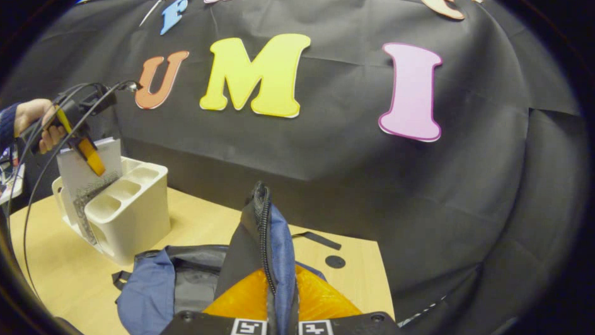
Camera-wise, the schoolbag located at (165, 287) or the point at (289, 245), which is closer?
the point at (289, 245)
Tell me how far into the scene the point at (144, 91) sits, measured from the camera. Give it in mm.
about 697 mm
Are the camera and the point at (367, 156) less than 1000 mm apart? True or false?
true
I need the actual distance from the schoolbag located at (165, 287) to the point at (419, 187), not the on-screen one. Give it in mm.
about 655 mm
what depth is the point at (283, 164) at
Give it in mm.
about 589 mm
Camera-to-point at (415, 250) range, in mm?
about 518 mm
